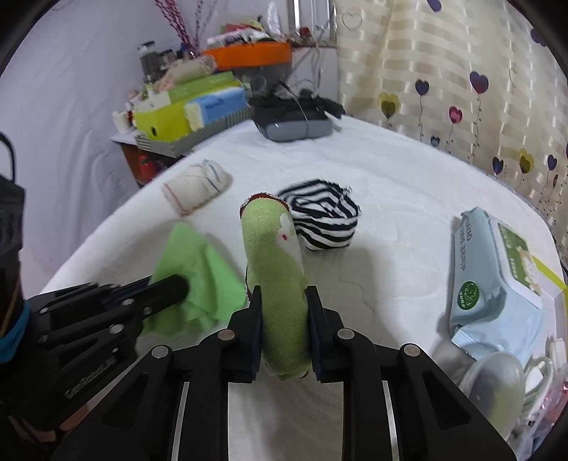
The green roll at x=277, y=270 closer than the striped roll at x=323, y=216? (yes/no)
Yes
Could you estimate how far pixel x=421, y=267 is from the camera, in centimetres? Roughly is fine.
About 18 cm.
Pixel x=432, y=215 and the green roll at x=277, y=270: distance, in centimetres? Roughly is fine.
Around 23 cm, point to point.
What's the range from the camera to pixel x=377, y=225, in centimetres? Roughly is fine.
Looks like 22 cm.
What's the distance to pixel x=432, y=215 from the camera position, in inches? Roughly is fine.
9 in from the camera.
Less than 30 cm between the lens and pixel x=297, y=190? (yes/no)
Yes
